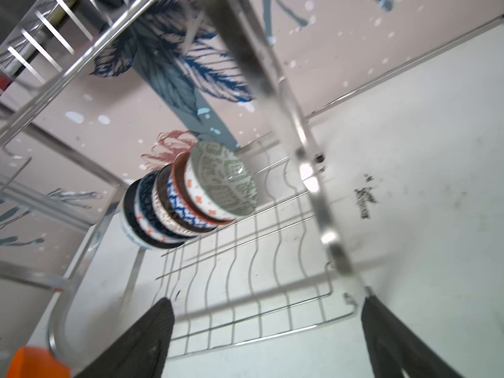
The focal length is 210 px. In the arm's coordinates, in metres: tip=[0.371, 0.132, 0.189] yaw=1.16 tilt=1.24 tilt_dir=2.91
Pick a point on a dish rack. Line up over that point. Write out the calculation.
Dish rack: at (251, 258)
Going straight down, the gripper lands at: (349, 352)
Offset right in the picture ≈ -0.118 m
Offset up in the picture ≈ 0.116 m
Picture right, in the arm's axes = (cos(yaw), sin(yaw)) = (cos(1.16), sin(1.16)) = (0.399, 0.917)
Picture up, in the arm's axes = (-sin(yaw), cos(yaw)) = (-0.917, 0.399)
Move = offset right × picture right + offset up × picture up = -0.118 × (0.399, 0.917) + 0.116 × (-0.917, 0.399) = (-0.153, -0.062) m
New position = tip + move = (0.371, 0.132) + (-0.153, -0.062) = (0.218, 0.070) m
Length of the move = √((-0.153)² + (-0.062)²) = 0.165 m
Lined up to begin with (within 0.02 m)? 0.165 ≥ 0.02, so no
